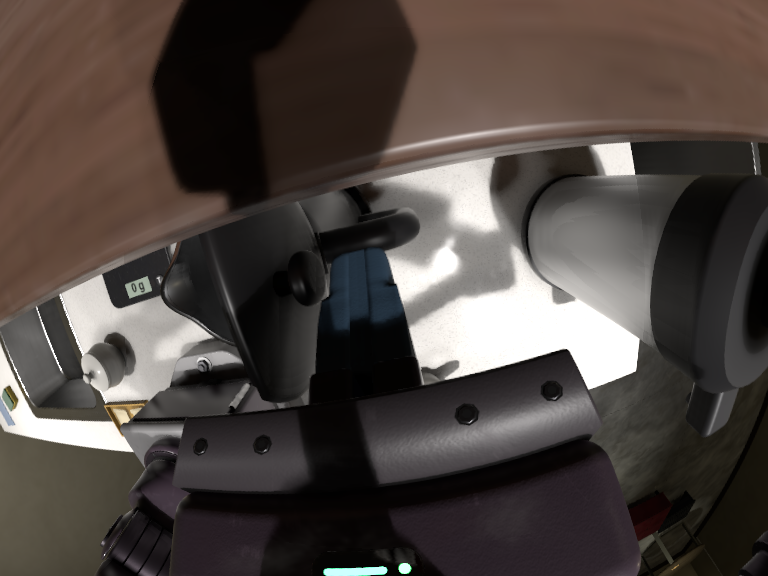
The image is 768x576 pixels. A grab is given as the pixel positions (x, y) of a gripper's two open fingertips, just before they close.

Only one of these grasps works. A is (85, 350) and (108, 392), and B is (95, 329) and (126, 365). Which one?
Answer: A

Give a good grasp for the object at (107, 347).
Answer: [[85, 349], [111, 391]]

